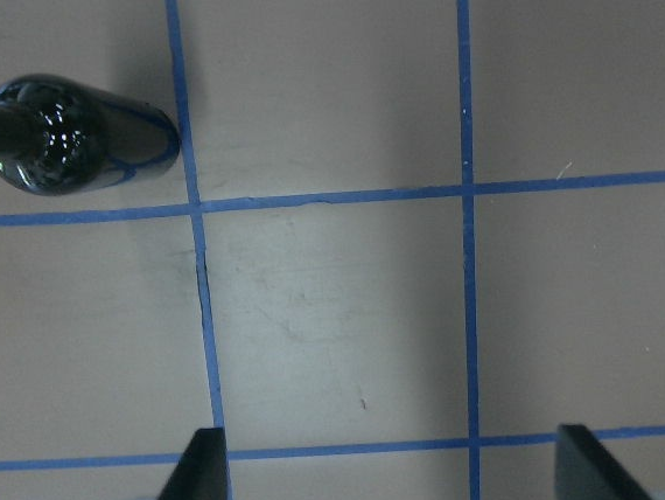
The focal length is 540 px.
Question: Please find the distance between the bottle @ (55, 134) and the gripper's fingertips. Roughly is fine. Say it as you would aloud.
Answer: Two hundred fifty-two millimetres

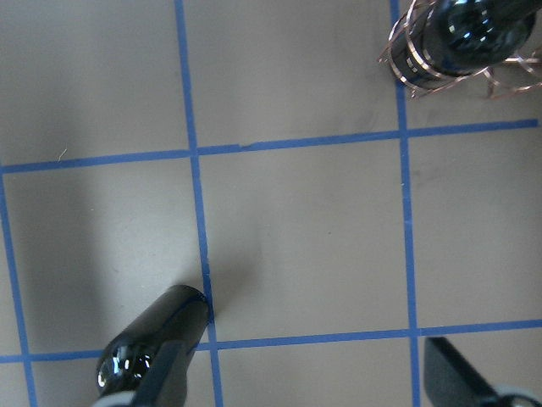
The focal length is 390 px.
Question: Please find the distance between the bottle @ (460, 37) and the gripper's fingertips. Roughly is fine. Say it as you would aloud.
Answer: Two hundred fifty-one millimetres

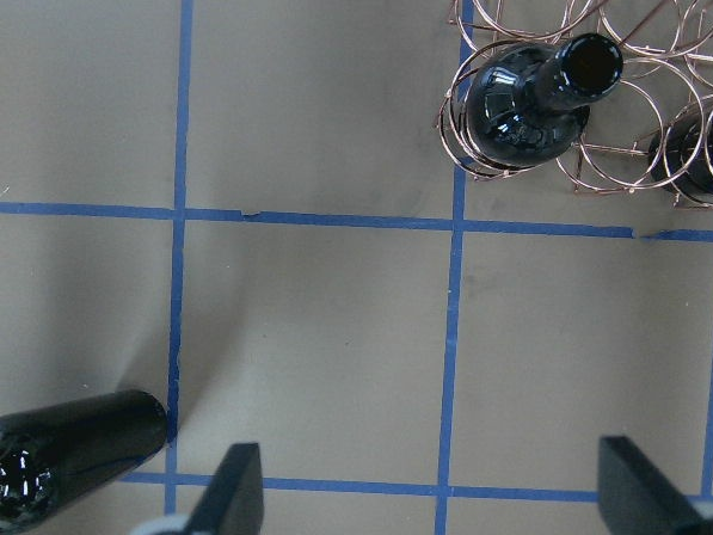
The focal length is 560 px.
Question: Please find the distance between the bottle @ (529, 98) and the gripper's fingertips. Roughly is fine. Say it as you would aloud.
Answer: One hundred ninety-eight millimetres

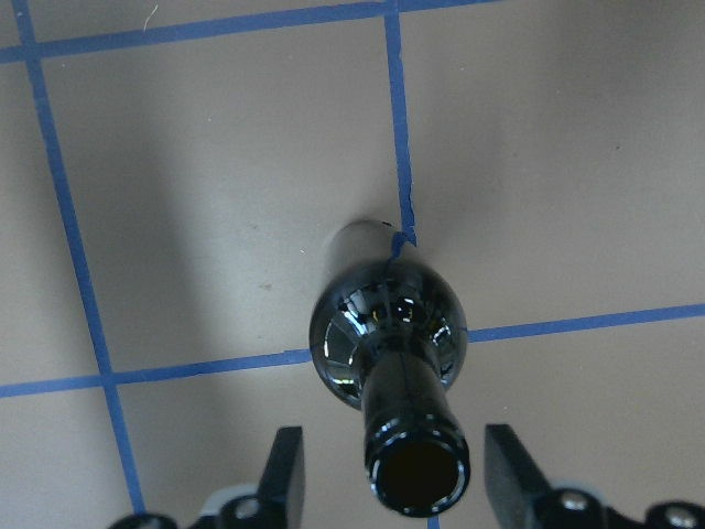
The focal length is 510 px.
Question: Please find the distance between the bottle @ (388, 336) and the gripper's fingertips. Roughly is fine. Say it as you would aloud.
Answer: Fifty-one millimetres

